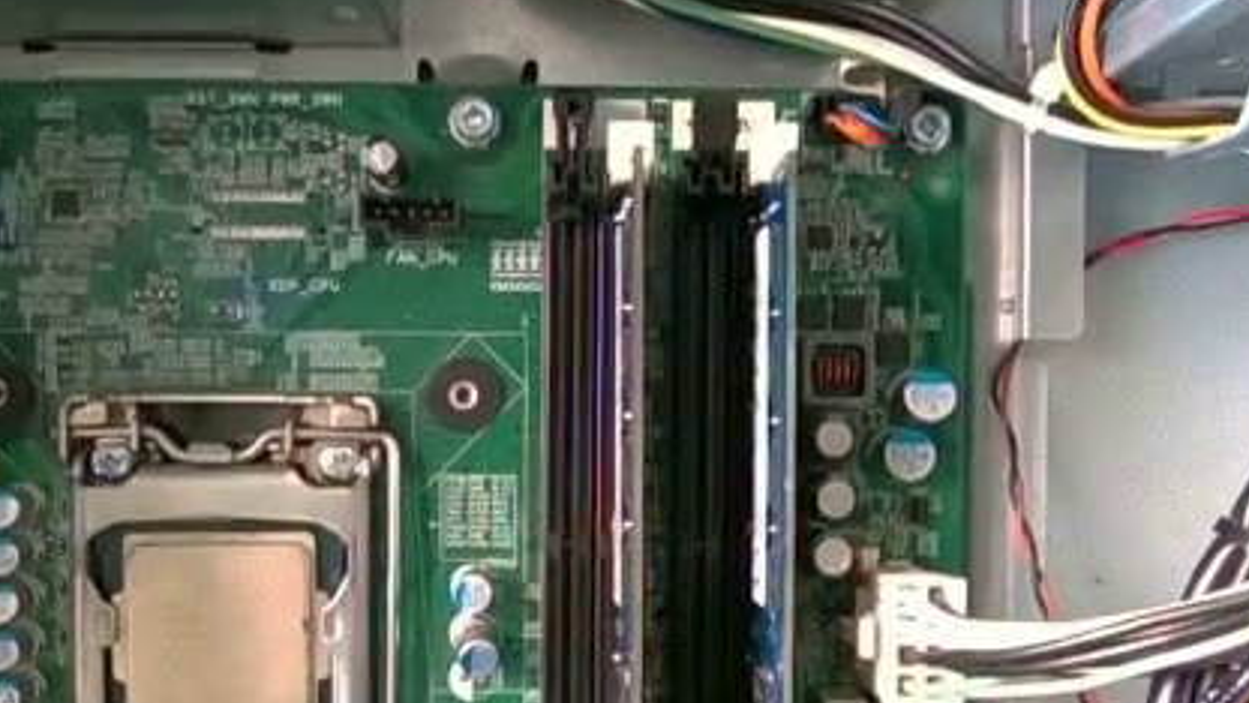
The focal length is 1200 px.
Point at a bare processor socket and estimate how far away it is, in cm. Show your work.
Location: (223, 647)
Edges: (118, 635), (313, 635)
Apparent size = 313 − 118 = 195 px
Real size ≈ 3.1 cm
Depth = focal length × real size ÷ apparent size = 1200 × 3.1 ÷ 195 = 19.1 cm
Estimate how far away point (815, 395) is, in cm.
18.5
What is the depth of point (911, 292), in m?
0.192
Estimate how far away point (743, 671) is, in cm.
18.3
